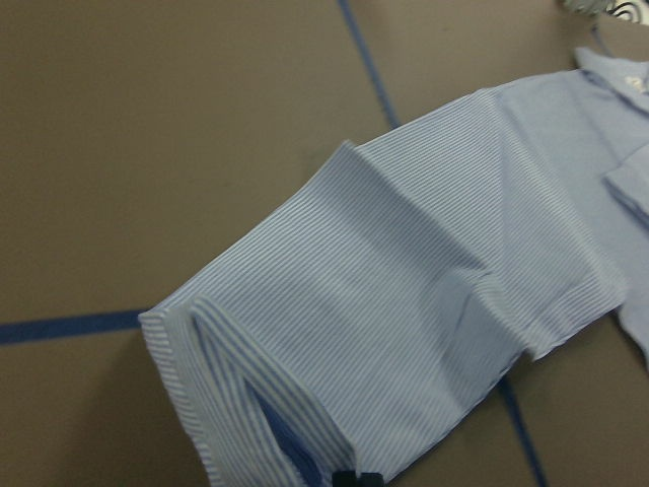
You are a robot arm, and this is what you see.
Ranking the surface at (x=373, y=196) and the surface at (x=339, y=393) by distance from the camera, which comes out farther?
My answer is the surface at (x=373, y=196).

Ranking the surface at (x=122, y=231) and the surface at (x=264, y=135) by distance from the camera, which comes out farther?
My answer is the surface at (x=264, y=135).

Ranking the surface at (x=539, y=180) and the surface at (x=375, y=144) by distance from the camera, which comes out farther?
My answer is the surface at (x=539, y=180).

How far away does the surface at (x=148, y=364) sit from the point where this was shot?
It's 218 millimeters away.

